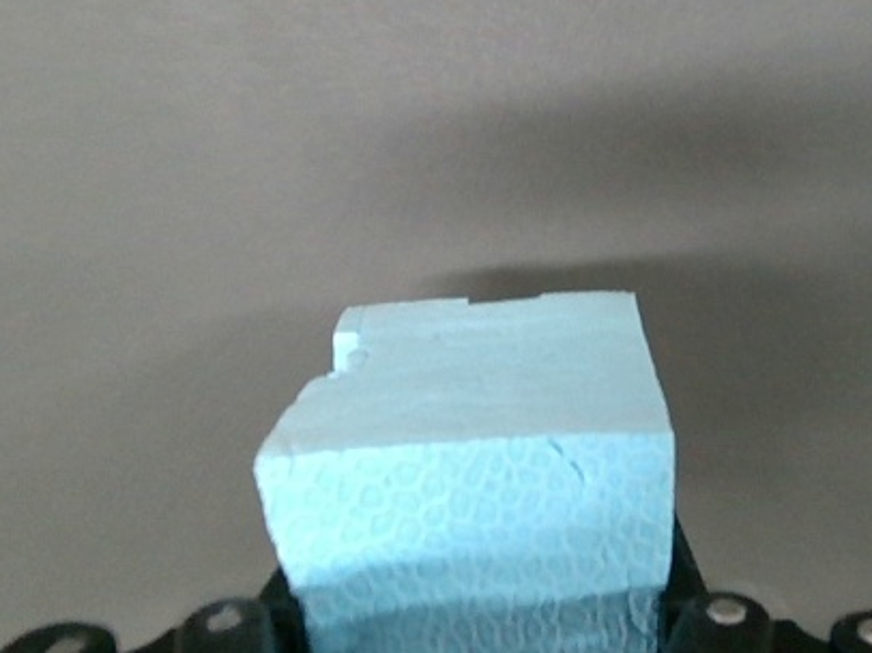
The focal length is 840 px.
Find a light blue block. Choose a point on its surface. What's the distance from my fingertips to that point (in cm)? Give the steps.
Where the fingertips would meet: pixel (500, 575), depth ≈ 16.4 cm
Light blue block: pixel (467, 488), depth ≈ 11.6 cm
Forward = object depth - fingertip depth = 11.6 - 16.4 = -4.8 cm
Right of the fingertips ≈ -0.2 cm
Down from the fingertips ≈ -3.0 cm
Distance = √(forward² + right² + down²) = √((-4.8)² + (-0.2)² + (-3.0)²) = 5.7 cm
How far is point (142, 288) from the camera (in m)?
0.227
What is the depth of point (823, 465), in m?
0.247
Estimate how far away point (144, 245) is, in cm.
22.4
